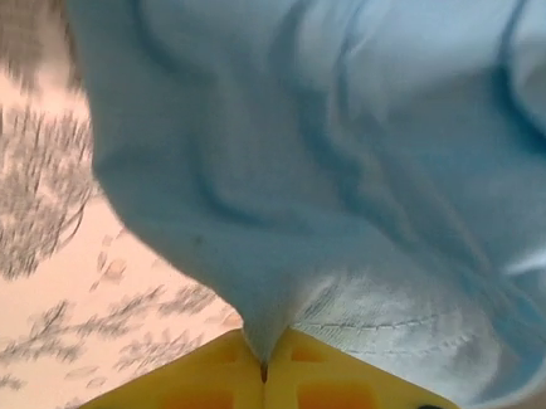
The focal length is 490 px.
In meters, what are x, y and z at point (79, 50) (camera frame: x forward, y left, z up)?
(0.112, 0.046, 0.036)

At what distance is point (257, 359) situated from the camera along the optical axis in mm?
79

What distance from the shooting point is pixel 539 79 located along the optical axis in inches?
6.65

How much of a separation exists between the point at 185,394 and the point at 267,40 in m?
0.090

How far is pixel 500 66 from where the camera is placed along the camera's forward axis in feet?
0.544

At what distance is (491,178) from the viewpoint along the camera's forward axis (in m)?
0.171

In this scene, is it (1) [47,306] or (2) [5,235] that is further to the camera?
(1) [47,306]

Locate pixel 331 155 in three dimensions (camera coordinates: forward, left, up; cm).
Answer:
(14.4, -1.7, 1.4)

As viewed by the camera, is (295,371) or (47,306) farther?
(47,306)

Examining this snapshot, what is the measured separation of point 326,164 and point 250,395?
8.5cm

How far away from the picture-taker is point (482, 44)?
0.518 ft

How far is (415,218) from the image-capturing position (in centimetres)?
15.4

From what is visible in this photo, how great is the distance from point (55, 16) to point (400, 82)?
0.331 ft

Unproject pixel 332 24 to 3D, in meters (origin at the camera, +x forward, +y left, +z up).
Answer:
(0.132, -0.016, 0.049)

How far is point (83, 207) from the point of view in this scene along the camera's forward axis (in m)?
0.144

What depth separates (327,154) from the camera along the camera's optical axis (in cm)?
14.3

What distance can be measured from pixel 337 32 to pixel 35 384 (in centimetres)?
16.9

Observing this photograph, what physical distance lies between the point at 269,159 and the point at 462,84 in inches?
2.99

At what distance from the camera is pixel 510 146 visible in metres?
0.173

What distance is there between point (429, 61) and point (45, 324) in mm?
156

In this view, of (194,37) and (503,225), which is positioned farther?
(503,225)

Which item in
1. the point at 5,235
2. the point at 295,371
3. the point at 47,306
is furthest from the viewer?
the point at 47,306

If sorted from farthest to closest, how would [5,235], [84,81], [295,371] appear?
[5,235] → [84,81] → [295,371]
